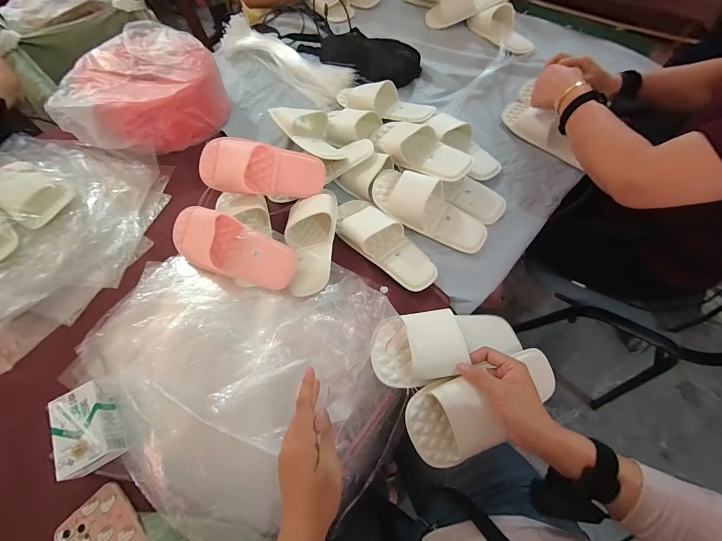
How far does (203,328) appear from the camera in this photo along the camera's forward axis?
0.487 metres

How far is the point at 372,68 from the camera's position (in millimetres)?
736

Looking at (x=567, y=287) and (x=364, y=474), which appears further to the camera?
(x=567, y=287)

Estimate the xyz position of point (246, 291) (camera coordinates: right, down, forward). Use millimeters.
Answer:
(-194, 35, 536)

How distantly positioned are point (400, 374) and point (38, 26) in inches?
57.42

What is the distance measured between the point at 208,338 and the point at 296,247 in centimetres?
20.6

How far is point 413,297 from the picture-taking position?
55.4 centimetres

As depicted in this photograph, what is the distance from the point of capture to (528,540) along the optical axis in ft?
1.158

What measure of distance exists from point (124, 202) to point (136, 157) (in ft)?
0.377

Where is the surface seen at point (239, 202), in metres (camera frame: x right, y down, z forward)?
(-0.233, -0.130, 0.607)

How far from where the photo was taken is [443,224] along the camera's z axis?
0.592 m

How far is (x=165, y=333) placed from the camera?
1.536 ft

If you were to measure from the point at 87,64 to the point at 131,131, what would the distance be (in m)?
0.184

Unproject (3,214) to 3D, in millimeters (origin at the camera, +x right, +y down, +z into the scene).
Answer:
(-666, -104, 589)

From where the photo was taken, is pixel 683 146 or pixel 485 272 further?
pixel 485 272

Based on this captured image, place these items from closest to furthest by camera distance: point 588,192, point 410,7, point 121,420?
1. point 121,420
2. point 588,192
3. point 410,7

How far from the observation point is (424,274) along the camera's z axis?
56.1cm

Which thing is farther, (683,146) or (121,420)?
(121,420)

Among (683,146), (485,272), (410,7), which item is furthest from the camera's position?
(410,7)

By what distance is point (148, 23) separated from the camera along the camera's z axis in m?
0.710

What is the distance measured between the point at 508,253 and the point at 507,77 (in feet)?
1.588

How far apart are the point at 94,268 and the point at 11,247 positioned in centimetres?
15.9

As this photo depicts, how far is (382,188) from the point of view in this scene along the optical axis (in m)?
0.613
